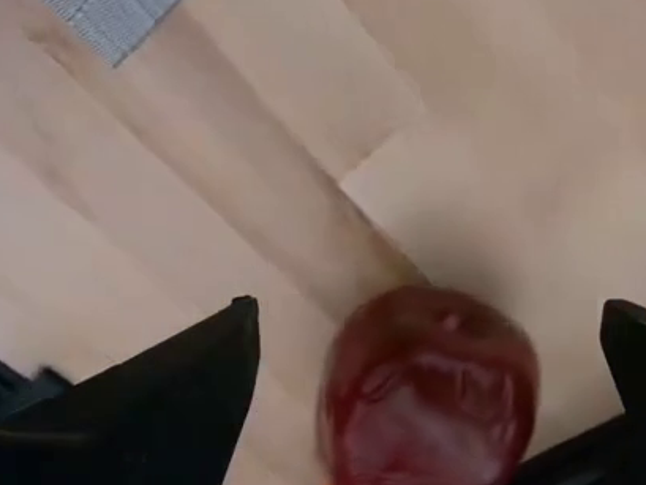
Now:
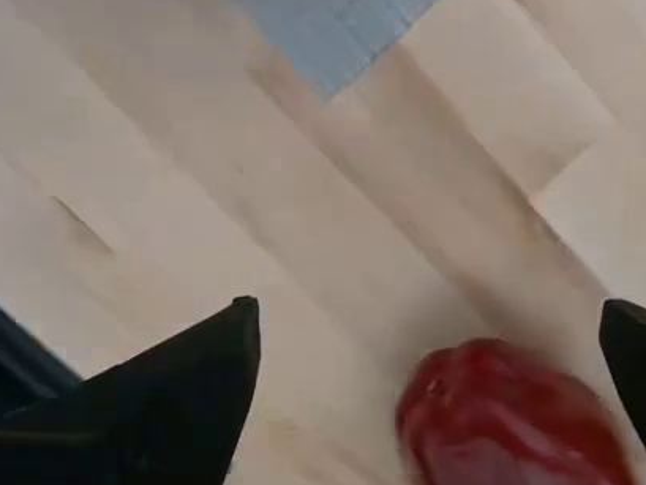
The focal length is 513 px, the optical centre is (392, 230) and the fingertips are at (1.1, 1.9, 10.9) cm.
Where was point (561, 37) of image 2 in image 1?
[362, 10]
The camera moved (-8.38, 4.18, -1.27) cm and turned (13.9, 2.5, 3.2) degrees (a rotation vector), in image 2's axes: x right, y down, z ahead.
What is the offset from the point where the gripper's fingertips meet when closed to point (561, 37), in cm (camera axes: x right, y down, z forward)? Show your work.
In image 1: (362, 10)
Lens distortion: small
Corrected for the turn = (362, 10) rotated by (-13.9, -2.5, -3.2) degrees = (334, 148)
Shift in x = 334 - 561 = -227 px
Pixels from centre = 334 - 392 = -58 px
Depth = (focal length * move right - pixels from centre * move ahead) / shift = (513 * (-8.38) - (-58) * (-1.27)) / (-227) = (-4298.94 - 73.66) / (-227) = -4372.6 / (-227) = 19.3 cm
Right of the camera = (x - centre x) * depth / focal length = (561 - 392) * 19.3 / 513 = 6.4 cm
Down from the camera = (y - centre y) * depth / focal length = (37 - 230) * 19.3 / 513 = -7.3 cm
Offset = (right, down, depth) - fingertips = (6.4, -7.3, 19.3) - (1.1, 1.9, 10.9) = (5.3, -9.2, 8.4) cm
Between the fingers? no
